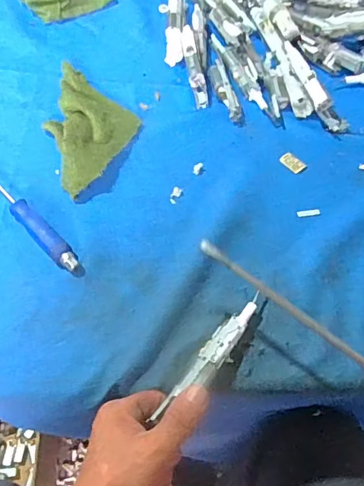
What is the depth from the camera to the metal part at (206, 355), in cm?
36.9
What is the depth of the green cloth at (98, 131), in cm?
49.4
